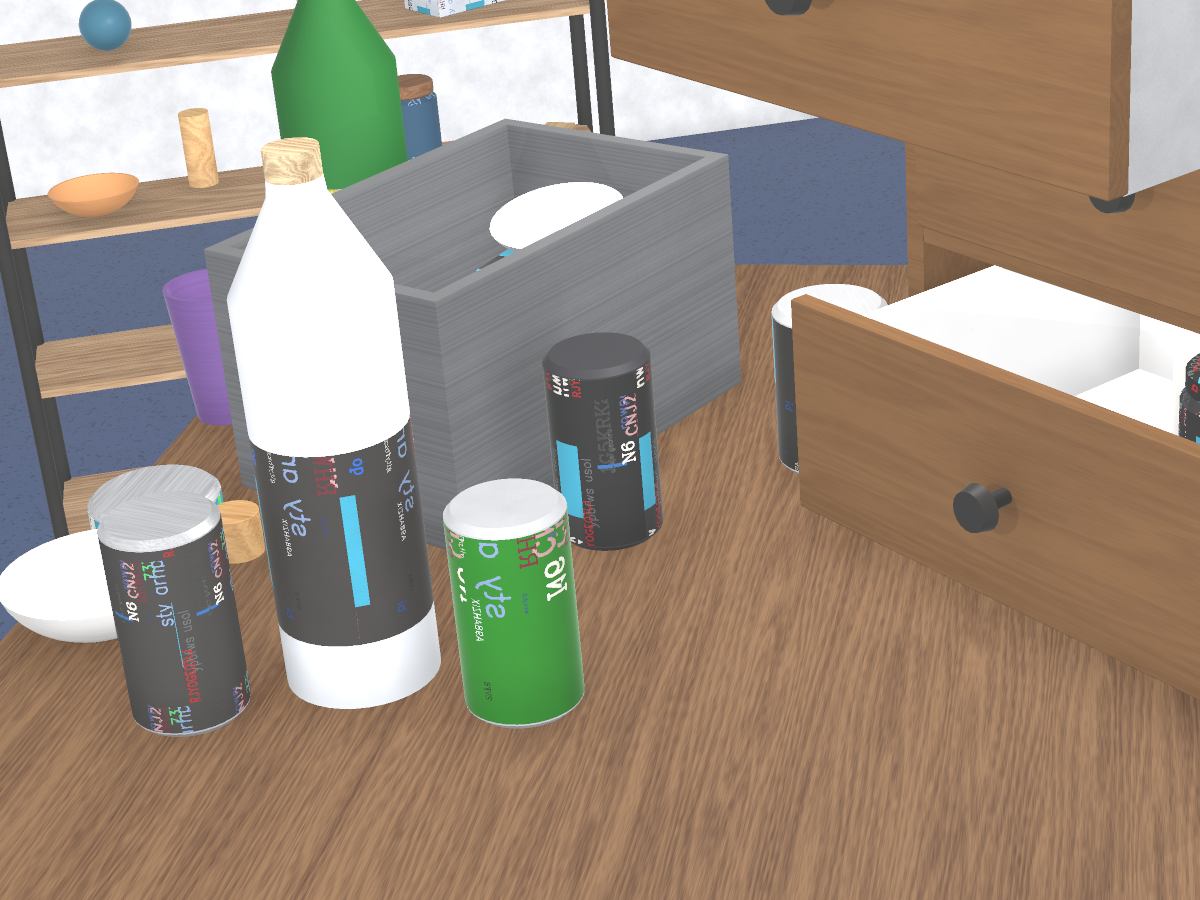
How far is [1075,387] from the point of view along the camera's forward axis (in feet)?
4.970

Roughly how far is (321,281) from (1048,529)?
0.410m

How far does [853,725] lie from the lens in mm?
1207

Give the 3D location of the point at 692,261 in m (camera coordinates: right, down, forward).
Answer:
(0.063, -0.128, 1.545)

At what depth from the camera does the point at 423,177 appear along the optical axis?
159.6 centimetres

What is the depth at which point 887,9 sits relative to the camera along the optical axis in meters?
1.027

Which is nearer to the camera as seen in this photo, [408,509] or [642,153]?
[408,509]

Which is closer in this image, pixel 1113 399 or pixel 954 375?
pixel 954 375

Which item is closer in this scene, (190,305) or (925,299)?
(925,299)

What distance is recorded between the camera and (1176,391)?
1382mm

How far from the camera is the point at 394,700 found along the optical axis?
1.266m

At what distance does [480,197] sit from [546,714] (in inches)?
21.15

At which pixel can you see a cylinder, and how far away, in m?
[242, 530], 1.423 m

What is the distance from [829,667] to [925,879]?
7.93 inches

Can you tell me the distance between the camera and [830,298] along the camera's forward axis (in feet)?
4.791

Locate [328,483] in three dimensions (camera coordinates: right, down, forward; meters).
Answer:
(-0.143, 0.018, 1.203)

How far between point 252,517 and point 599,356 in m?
0.244

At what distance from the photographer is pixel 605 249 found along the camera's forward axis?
4.806 ft
